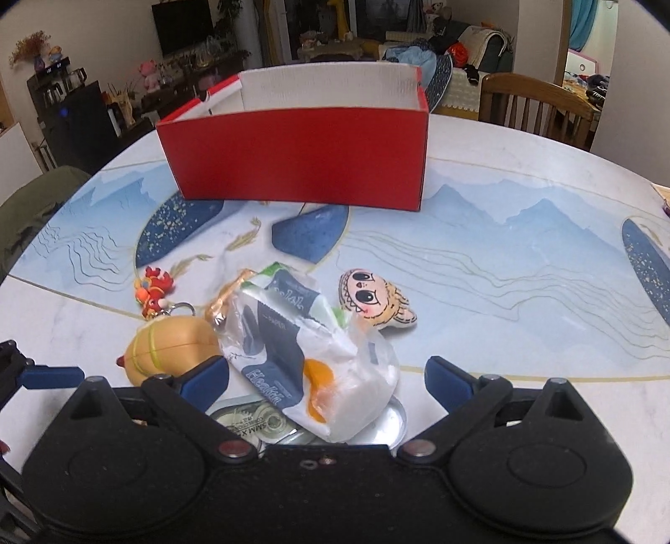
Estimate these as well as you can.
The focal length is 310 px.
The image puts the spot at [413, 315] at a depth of 0.213 m.
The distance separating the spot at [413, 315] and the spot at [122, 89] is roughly 3.261 m.
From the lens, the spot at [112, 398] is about 0.066 m away.
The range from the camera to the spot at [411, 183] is 0.272 m.
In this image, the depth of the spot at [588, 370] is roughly 0.173 m.
